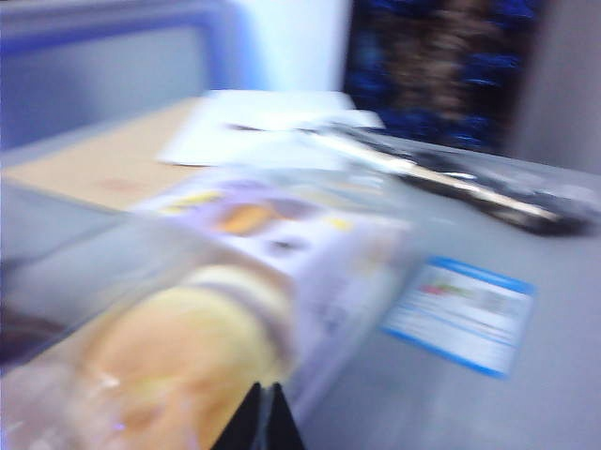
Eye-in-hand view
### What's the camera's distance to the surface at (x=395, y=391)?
The depth is 15.4 cm.

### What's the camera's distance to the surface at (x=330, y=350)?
The depth is 16.7 cm.

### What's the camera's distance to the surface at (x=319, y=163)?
The depth is 32.4 cm.

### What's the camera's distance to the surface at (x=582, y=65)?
The depth is 52.3 cm.

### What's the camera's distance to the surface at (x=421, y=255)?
The depth is 22.5 cm.

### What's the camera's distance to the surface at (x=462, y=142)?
The depth is 49.3 cm.

